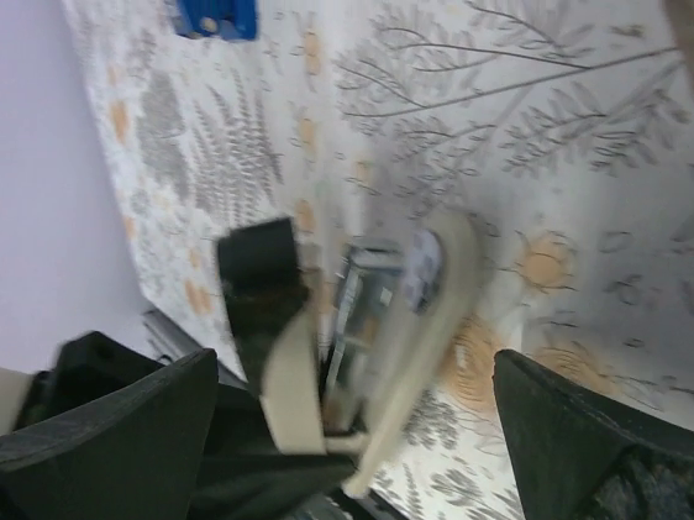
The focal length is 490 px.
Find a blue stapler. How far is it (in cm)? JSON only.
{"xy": [231, 19], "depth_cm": 22.7}
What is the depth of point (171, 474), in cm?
11.2
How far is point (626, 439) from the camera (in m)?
0.08
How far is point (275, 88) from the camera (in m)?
0.23
